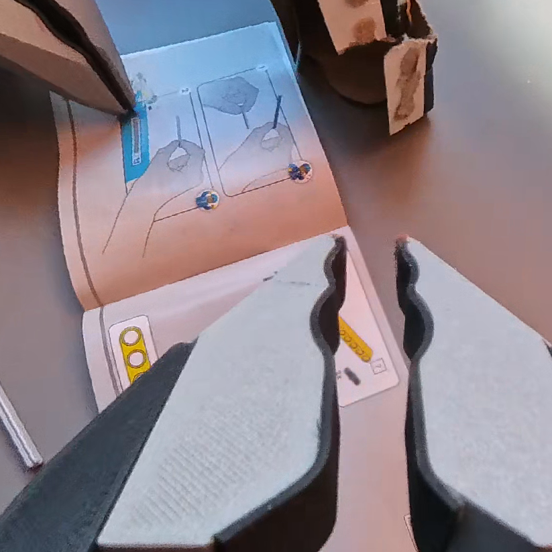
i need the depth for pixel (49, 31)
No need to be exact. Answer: 22 centimeters
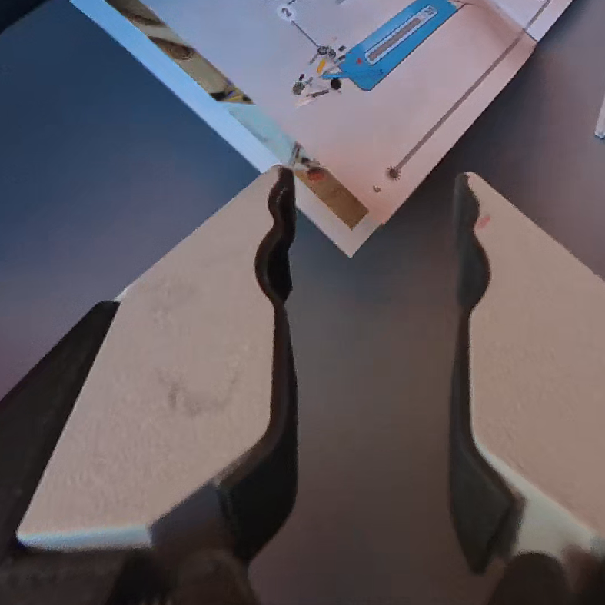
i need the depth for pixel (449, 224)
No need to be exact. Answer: 20 centimeters
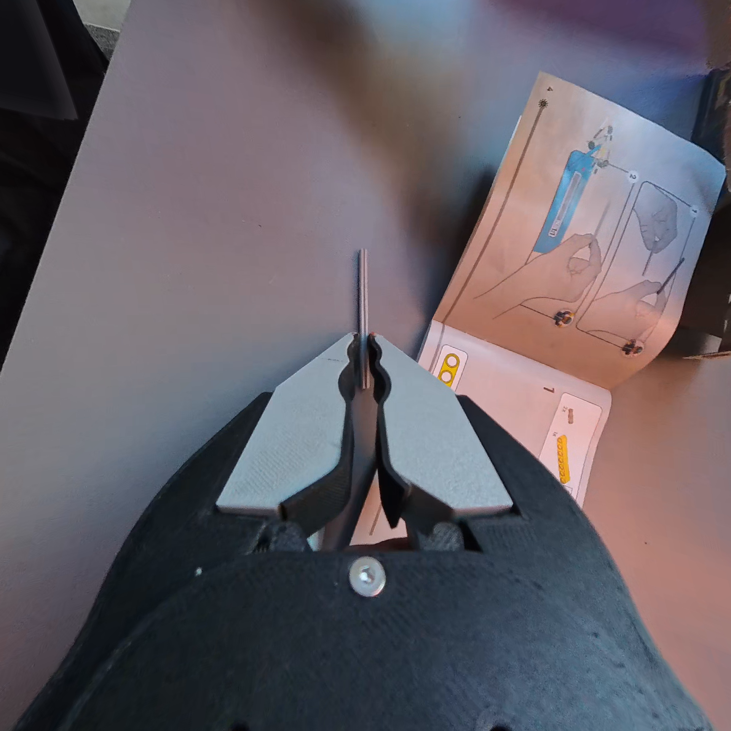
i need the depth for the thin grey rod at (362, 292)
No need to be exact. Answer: 15 centimeters
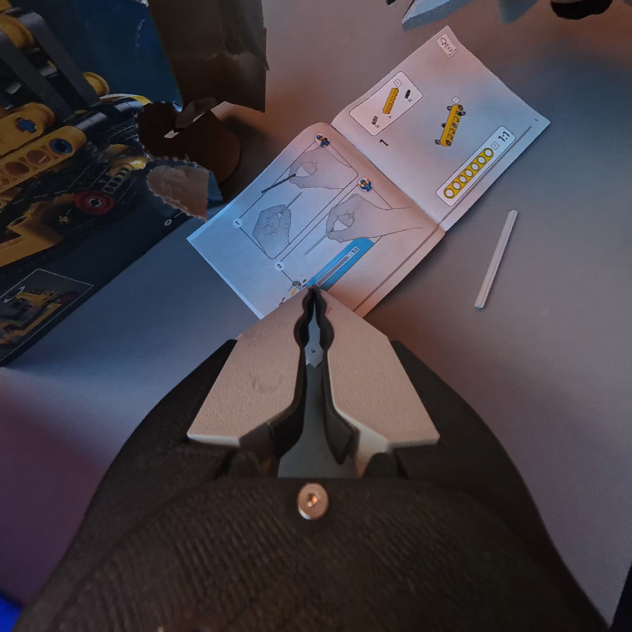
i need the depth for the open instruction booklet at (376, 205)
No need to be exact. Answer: 16 centimeters
